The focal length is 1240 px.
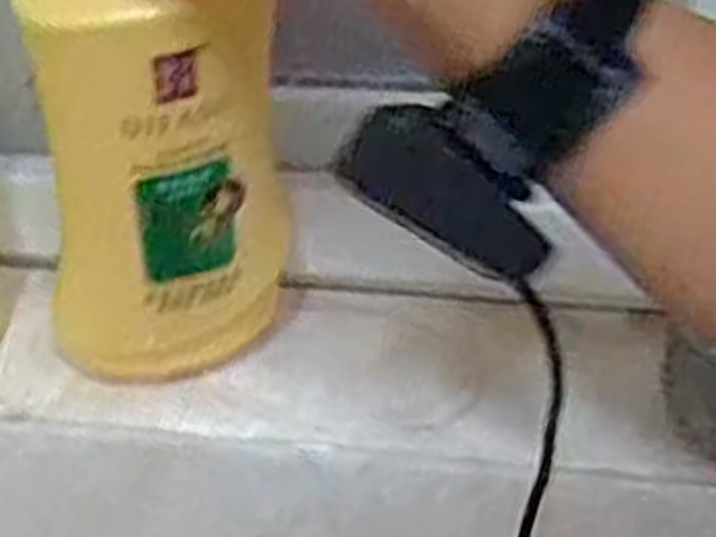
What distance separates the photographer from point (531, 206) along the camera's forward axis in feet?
1.28

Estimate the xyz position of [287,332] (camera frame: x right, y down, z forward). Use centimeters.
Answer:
(-3.4, 3.0, 59.2)

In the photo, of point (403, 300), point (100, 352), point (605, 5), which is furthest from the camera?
point (403, 300)

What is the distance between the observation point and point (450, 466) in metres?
0.54

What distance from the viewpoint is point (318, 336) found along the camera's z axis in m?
0.59

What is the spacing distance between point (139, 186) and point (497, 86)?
6.29 inches

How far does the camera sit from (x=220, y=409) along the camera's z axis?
21.76 inches

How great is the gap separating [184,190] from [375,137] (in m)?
0.12

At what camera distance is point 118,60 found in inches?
16.90

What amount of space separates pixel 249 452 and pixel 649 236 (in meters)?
0.23

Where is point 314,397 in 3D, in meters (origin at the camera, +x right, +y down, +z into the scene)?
(-0.020, 0.058, 0.565)

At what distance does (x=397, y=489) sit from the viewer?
0.55 m

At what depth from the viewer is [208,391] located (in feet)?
1.84

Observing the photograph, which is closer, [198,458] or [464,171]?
[464,171]

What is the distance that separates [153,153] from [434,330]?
190mm

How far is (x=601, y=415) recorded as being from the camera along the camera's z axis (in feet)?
1.77

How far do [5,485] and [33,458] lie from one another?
0.094ft

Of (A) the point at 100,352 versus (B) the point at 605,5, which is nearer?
(B) the point at 605,5

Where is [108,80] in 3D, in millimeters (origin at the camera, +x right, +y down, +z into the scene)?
(-89, -67, 436)

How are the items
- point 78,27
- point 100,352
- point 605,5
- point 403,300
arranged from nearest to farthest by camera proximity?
point 605,5
point 78,27
point 100,352
point 403,300

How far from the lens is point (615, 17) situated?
0.37 meters

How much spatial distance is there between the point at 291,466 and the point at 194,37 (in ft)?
0.68

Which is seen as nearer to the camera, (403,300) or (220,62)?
(220,62)
